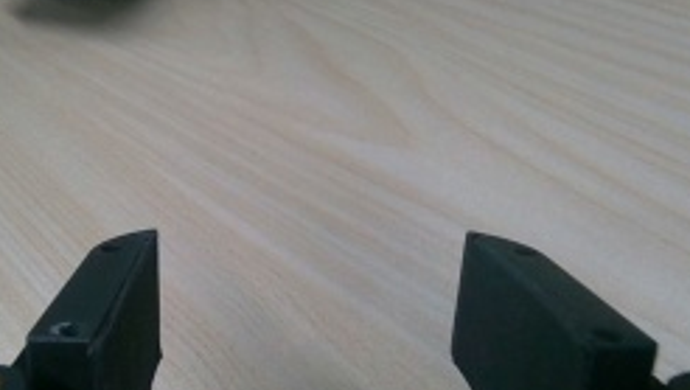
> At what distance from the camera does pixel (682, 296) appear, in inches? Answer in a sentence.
Looking through the camera, pixel (682, 296) is about 5.6 in away.
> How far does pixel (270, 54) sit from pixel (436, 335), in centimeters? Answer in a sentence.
The distance from pixel (436, 335) to pixel (270, 54) is 10.7 cm.
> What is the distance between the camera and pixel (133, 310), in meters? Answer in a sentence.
Relative to the camera, pixel (133, 310) sits at a depth of 0.079 m.
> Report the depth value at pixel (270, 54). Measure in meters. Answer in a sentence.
From where the picture was taken, pixel (270, 54) is about 0.200 m away.
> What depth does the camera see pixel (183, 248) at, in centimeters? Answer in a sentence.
Pixel (183, 248) lies at roughly 15.8 cm from the camera.
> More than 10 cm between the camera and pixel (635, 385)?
No
